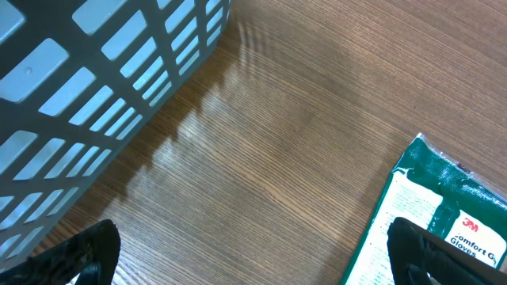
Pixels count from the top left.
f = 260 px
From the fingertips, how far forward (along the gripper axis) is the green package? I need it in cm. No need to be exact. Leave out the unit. 14
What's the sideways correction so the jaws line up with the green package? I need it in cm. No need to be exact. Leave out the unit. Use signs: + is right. 18
